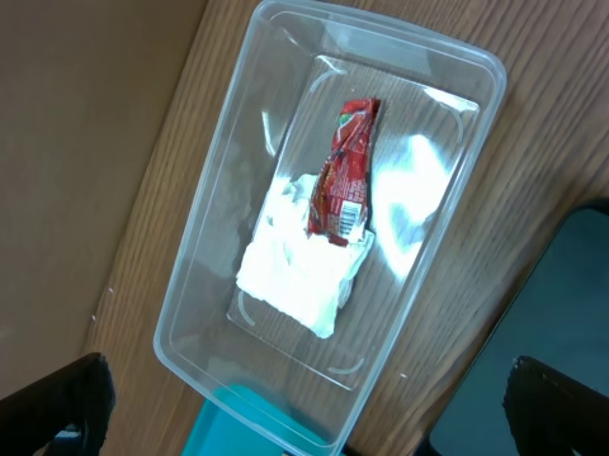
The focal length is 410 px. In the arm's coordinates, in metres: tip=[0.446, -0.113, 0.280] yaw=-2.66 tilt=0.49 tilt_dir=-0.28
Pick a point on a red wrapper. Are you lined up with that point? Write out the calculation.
Red wrapper: pixel (338, 217)
Where the gripper would land: (427, 238)
Offset right in the picture ≈ -0.073 m
Offset up in the picture ≈ 0.019 m
Picture right, in the arm's axes = (cos(yaw), sin(yaw)) = (cos(-2.66), sin(-2.66)) = (-0.886, -0.463)
Picture up, in the arm's axes = (-sin(yaw), cos(yaw)) = (0.463, -0.886)
Move = offset right × picture right + offset up × picture up = -0.073 × (-0.886, -0.463) + 0.019 × (0.463, -0.886) = (0.073, 0.017) m
Goal = tip + move = (0.446, -0.113) + (0.073, 0.017) = (0.519, -0.096) m
Length of the move = √(0.073² + 0.017²) = 0.075 m
Lined up (within 0.02 m)? 0.075 ≥ 0.02, so no
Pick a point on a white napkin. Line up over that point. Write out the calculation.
White napkin: pixel (298, 271)
Where the gripper would land: (427, 238)
Offset right in the picture ≈ -0.114 m
Offset up in the picture ≈ -0.035 m
Picture right, in the arm's axes = (cos(yaw), sin(yaw)) = (cos(-2.66), sin(-2.66)) = (-0.886, -0.463)
Picture up, in the arm's axes = (-sin(yaw), cos(yaw)) = (0.463, -0.886)
Move = offset right × picture right + offset up × picture up = -0.114 × (-0.886, -0.463) + (-0.035) × (0.463, -0.886) = (0.085, 0.084) m
Goal = tip + move = (0.446, -0.113) + (0.085, 0.084) = (0.531, -0.029) m
Length of the move = √(0.085² + 0.084²) = 0.120 m
Lined up before moving (within 0.02 m)? 0.120 ≥ 0.02, so no
